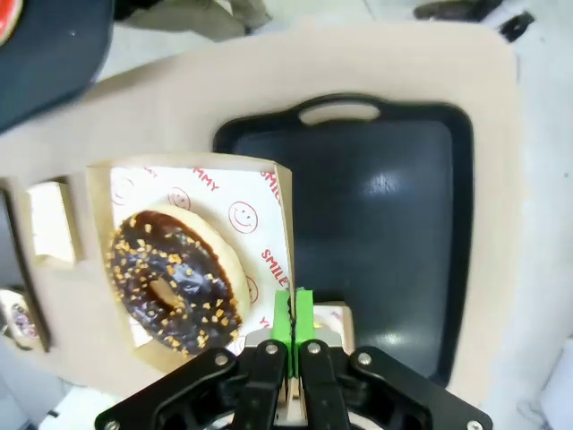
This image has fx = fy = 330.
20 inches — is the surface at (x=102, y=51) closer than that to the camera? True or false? true
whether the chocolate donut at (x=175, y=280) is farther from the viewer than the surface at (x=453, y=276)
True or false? false
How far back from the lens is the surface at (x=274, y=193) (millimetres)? Maybe 147 millimetres.
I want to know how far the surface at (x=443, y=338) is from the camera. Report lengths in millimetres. Its depth is about 381 millimetres.
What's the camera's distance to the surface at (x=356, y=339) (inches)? Roughly 16.0 inches from the viewpoint.
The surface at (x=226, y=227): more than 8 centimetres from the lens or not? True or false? true
